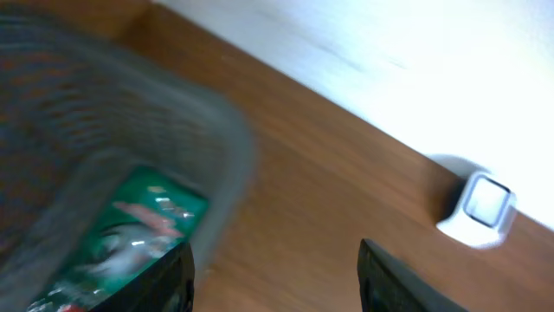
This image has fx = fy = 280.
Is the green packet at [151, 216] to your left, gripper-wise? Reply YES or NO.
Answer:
YES
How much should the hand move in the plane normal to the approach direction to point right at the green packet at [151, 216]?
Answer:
Left: 20cm; down: 21cm.
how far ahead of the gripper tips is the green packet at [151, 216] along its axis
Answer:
About 28cm.
